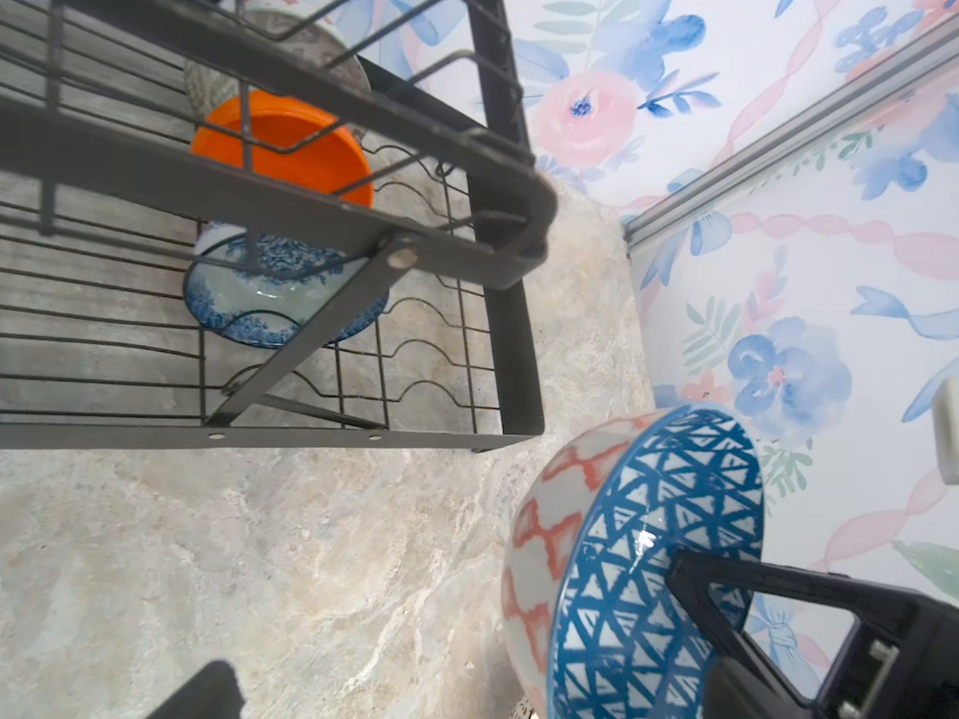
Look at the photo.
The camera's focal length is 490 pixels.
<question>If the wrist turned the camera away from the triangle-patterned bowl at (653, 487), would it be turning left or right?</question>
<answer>left</answer>
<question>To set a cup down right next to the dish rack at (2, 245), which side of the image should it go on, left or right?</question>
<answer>left</answer>
